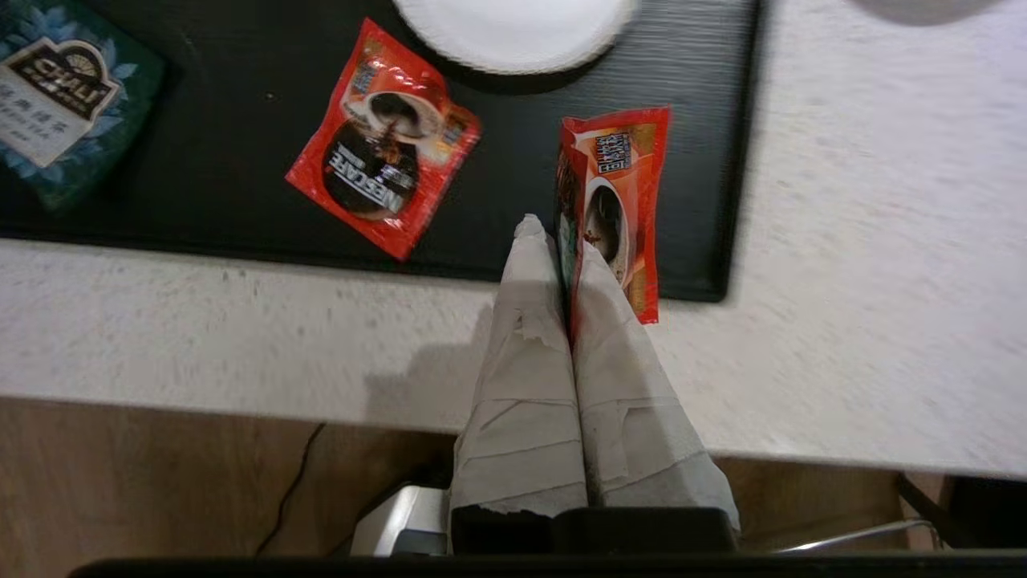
the red sachet @ (x=394, y=139) width, estimated (centimeters): 6
